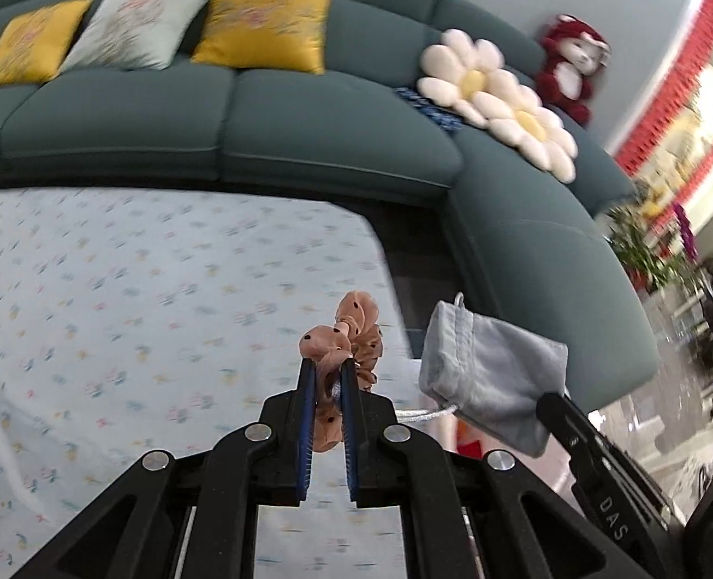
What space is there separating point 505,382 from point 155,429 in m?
0.306

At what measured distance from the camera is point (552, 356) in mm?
173

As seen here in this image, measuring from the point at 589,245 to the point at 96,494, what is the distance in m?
1.261

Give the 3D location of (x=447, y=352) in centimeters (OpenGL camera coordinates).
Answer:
(4.7, -3.2, -16.6)

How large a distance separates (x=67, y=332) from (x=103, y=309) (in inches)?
2.15

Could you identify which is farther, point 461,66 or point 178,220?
point 461,66

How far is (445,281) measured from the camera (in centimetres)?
119.7

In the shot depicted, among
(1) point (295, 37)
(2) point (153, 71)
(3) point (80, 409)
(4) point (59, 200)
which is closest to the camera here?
(3) point (80, 409)

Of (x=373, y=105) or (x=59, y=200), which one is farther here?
(x=373, y=105)

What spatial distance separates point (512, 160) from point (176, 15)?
1.257 meters

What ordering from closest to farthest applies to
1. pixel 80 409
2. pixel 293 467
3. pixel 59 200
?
1. pixel 293 467
2. pixel 80 409
3. pixel 59 200

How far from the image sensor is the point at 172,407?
28.5 centimetres

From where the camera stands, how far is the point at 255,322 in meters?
0.374

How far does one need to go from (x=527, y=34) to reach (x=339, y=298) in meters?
1.887

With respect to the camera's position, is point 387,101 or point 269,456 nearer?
point 269,456

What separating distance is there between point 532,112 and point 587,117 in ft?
1.789

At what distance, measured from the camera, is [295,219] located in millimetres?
492

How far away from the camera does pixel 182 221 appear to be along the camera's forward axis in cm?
41.7

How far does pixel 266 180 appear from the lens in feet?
2.800

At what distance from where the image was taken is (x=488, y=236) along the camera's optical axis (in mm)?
833

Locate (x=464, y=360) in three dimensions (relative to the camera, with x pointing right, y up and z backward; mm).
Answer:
(57, -37, -168)

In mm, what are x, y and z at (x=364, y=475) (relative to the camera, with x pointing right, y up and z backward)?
(2, -41, -66)

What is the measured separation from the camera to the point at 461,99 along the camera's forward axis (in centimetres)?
118.7
